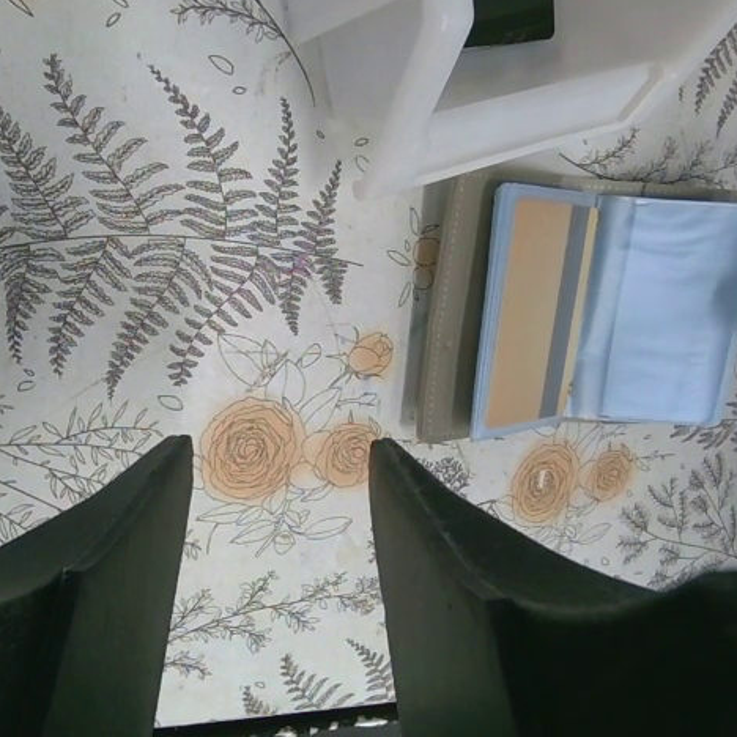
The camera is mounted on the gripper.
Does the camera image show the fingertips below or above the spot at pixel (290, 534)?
In the camera image, the fingertips are above the spot at pixel (290, 534).
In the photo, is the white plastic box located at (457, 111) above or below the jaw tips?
In the photo, the white plastic box located at (457, 111) is above the jaw tips.
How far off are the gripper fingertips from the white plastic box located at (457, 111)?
It measures 111 mm.
